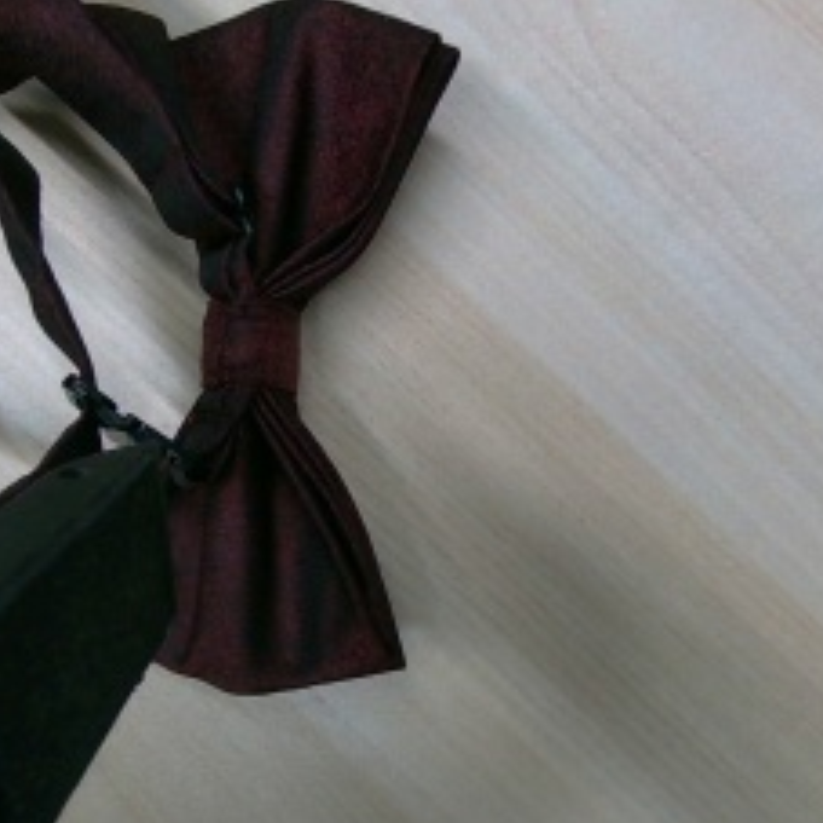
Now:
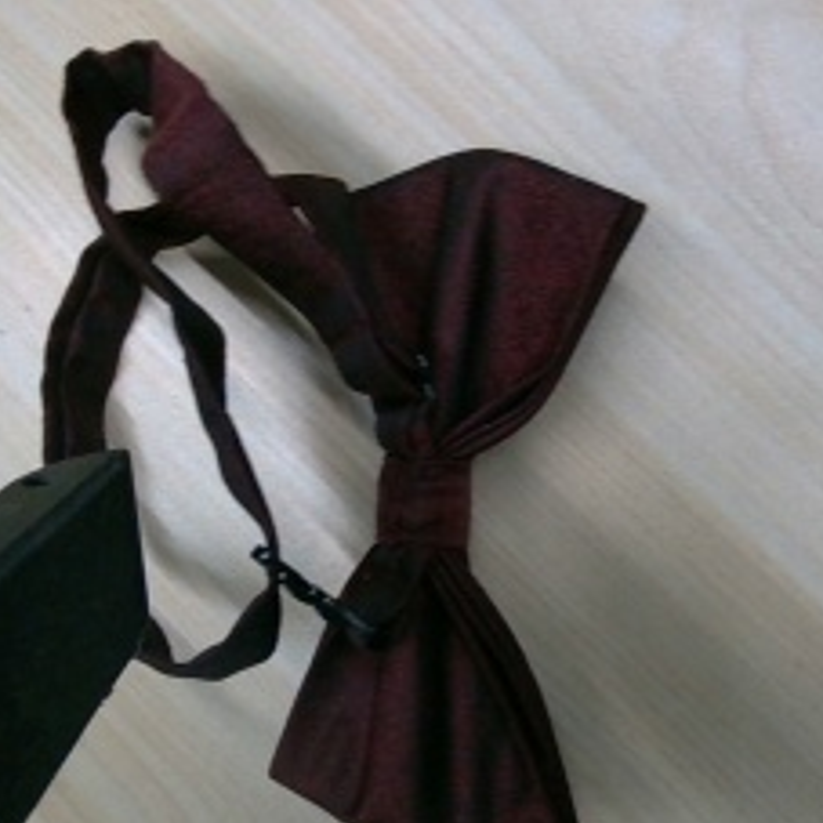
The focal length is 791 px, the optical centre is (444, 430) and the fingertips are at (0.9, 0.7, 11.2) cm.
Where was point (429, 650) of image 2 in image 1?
[256, 491]
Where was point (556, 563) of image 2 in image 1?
[384, 411]
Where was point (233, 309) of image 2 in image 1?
[55, 166]
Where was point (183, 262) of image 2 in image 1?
[0, 112]
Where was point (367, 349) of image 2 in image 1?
[185, 185]
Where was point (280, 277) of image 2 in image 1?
[89, 102]
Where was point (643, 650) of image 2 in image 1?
[467, 494]
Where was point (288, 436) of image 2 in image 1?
[116, 296]
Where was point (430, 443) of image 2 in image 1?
[251, 282]
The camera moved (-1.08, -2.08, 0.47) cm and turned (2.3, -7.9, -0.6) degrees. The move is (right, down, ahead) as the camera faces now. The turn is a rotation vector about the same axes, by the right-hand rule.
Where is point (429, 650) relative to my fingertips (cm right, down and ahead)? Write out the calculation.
Same point in image 1: (256, 491)
Lens distortion: small
Corrected for the turn = (256, 491) rotated by (-2.3, 7.9, 0.6) degrees = (367, 520)
Parallax in y = 520 - 650 = -130 px
Pixels from centre = 520 - 430 = 90 px
Depth = (focal length · move down - pixels from centre · move ahead) / parallax = (791 · (-2.08) - 90 · 0.47) / (-130) = (-1645.28 - 42.3) / (-130) = -1687.58 / (-130) = 13.0 cm
Right of the camera = (x - centre x) · depth / focal length = (429 - 444) · 13.0 / 791 = -0.2 cm
Down from the camera = (y - centre y) · depth / focal length = (650 - 430) · 13.0 / 791 = 3.6 cm
Offset = (right, down, depth) - fingertips = (-0.2, 3.6, 13.0) - (0.9, 0.7, 11.2) = (-1.1, 2.9, 1.8) cm
Would closing now pinch that exact spot? no
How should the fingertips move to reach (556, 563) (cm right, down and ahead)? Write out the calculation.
Same point in image 1: (384, 411)
Lens distortion: small
Corrected for the turn = (384, 411) rotated by (-2.3, 7.9, 0.6) degrees = (493, 443)
Parallax in y = 443 - 563 = -120 px
Pixels from centre = 443 - 430 = 13 px
Depth = (focal length · move down - pixels from centre · move ahead) / parallax = (791 · (-2.08) - 13 · 0.47) / (-120) = (-1645.28 - 6.11) / (-120) = -1651.39 / (-120) = 13.8 cm
Right of the camera = (x - centre x) · depth / focal length = (556 - 444) · 13.8 / 791 = 2.0 cm
Down from the camera = (y - centre y) · depth / focal length = (563 - 430) · 13.8 / 791 = 2.3 cm
Offset = (right, down, depth) - fingertips = (2.0, 2.3, 13.8) - (0.9, 0.7, 11.2) = (1.1, 1.6, 2.6) cm
Would closing now pinch that exact spot? no
